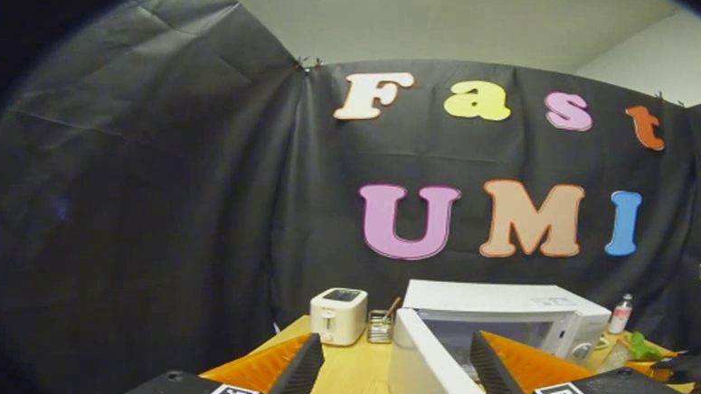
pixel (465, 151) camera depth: 818 mm
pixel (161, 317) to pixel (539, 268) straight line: 1088 mm
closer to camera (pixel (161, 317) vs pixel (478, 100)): pixel (161, 317)
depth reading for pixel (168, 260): 606 mm
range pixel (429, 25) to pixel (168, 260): 1708 mm
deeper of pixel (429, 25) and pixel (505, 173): pixel (429, 25)
